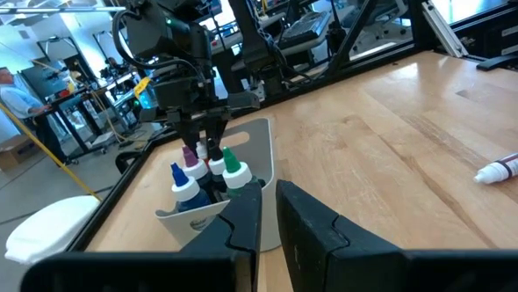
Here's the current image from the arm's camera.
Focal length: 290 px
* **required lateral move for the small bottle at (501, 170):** right
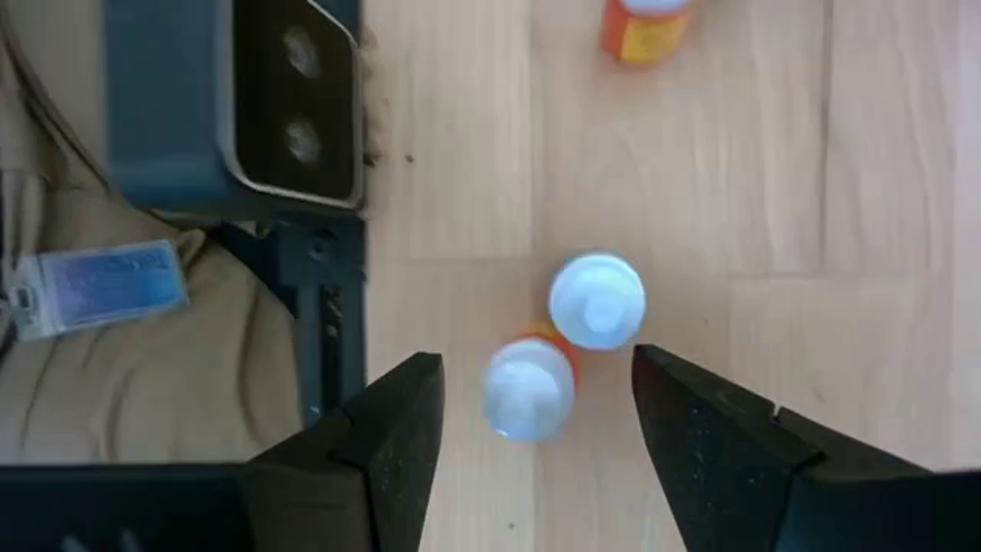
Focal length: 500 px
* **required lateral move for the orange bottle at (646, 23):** right
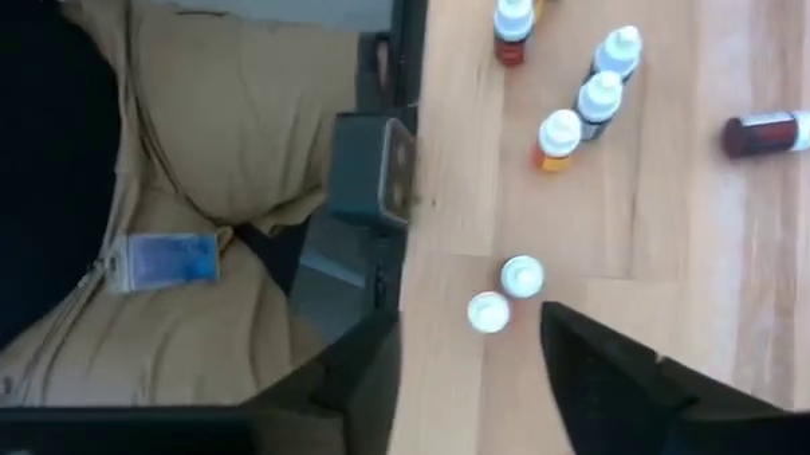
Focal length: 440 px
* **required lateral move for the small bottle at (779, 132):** right
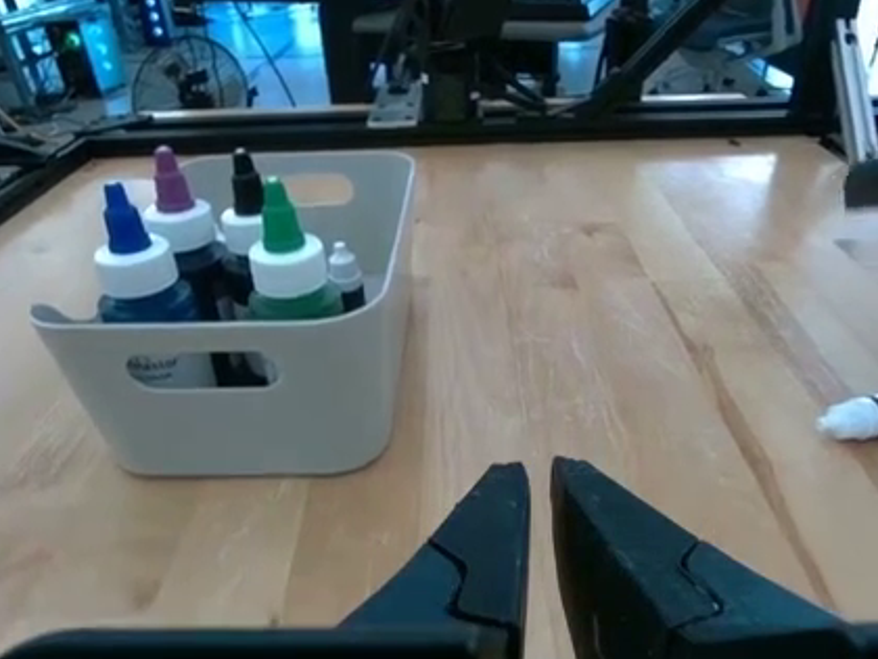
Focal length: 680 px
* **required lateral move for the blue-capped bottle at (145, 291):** left
